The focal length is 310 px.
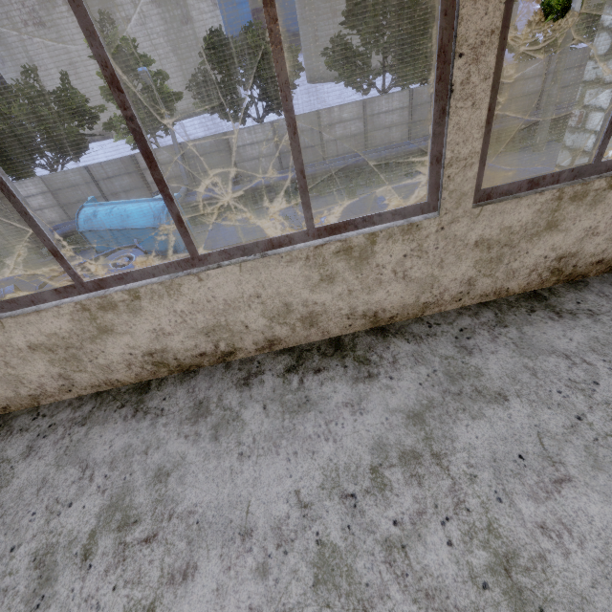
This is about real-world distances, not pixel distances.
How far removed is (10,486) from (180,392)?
1088 millimetres

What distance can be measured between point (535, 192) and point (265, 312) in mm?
1860

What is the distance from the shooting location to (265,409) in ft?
6.49

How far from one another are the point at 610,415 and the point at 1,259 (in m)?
26.5

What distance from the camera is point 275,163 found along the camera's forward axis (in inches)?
791

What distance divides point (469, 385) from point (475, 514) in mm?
698

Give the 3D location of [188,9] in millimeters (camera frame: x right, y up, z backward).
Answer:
(-25505, 64647, -66625)

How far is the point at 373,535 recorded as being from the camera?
1.38 metres

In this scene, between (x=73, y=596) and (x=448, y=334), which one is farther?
(x=448, y=334)

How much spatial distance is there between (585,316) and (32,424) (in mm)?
3998

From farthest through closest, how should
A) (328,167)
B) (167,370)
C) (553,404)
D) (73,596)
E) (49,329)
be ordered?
1. (328,167)
2. (167,370)
3. (49,329)
4. (553,404)
5. (73,596)

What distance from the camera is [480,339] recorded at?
82.4 inches

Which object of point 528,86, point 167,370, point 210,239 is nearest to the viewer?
point 167,370

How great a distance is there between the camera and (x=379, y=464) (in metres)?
1.60

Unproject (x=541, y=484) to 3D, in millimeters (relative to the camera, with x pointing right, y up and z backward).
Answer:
(1082, -819, -1405)

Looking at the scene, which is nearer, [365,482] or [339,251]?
[365,482]

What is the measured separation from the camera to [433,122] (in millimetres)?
1573

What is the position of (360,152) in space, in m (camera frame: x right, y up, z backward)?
(3.36, 9.37, -18.69)

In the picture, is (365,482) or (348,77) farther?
(348,77)

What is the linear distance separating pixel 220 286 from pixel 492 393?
5.78 feet

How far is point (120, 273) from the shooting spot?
1.84m

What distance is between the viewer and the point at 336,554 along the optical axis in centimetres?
135

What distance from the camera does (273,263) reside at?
191cm
